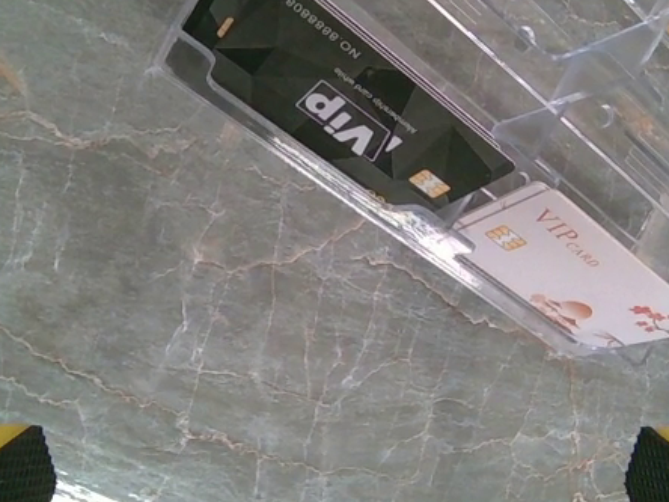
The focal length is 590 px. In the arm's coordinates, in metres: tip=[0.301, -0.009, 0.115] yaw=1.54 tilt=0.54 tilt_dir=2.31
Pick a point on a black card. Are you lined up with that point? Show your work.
Black card: at (339, 113)
Where the gripper would land: (213, 319)
Error right in the image ≈ 0.033 m
Error up in the image ≈ 0.063 m
Image right, in the arm's axes = (cos(yaw), sin(yaw)) = (cos(1.54), sin(1.54)) = (0.031, 1.000)
Image up, in the arm's axes = (-sin(yaw), cos(yaw)) = (-1.000, 0.031)
Move = error right · image right + error up · image up = 0.033 · (0.031, 1.000) + 0.063 · (-1.000, 0.031) = (-0.062, 0.035) m
Goal = tip + move = (0.301, -0.009) + (-0.062, 0.035) = (0.239, 0.026) m
Length of the move = √((-0.062)² + 0.035²) = 0.071 m
Lined up (within 0.02 m)? 0.071 ≥ 0.02, so no
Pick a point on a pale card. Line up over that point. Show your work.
Pale card: at (580, 272)
Where the gripper would land: (213, 319)
Error right in the image ≈ 0.115 m
Error up in the image ≈ 0.013 m
Image right, in the arm's axes = (cos(yaw), sin(yaw)) = (cos(1.54), sin(1.54)) = (0.031, 1.000)
Image up, in the arm's axes = (-sin(yaw), cos(yaw)) = (-1.000, 0.031)
Move = error right · image right + error up · image up = 0.115 · (0.031, 1.000) + 0.013 · (-1.000, 0.031) = (-0.009, 0.115) m
Goal = tip + move = (0.301, -0.009) + (-0.009, 0.115) = (0.292, 0.106) m
Length of the move = √((-0.009)² + 0.115²) = 0.115 m
Lined up already (within 0.02 m)? 0.115 ≥ 0.02, so no
